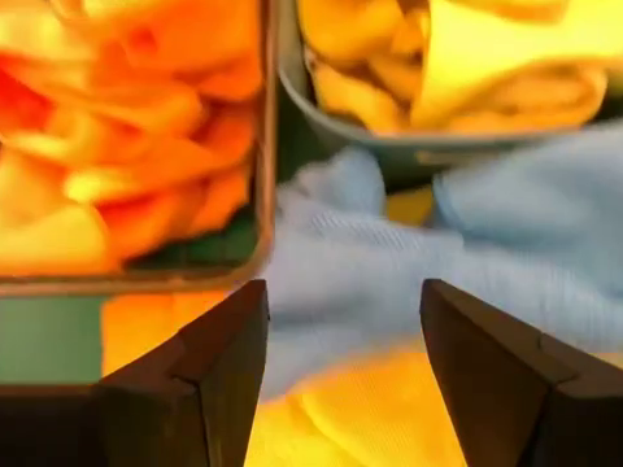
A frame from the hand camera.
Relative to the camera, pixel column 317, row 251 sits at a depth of 16 cm.
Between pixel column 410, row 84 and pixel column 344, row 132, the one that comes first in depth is pixel column 344, row 132.
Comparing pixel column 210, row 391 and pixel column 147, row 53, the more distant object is pixel column 147, row 53.
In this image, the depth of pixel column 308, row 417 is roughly 23 cm.
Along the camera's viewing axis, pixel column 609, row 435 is 5 cm out.
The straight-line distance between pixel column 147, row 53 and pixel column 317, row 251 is 12 cm.
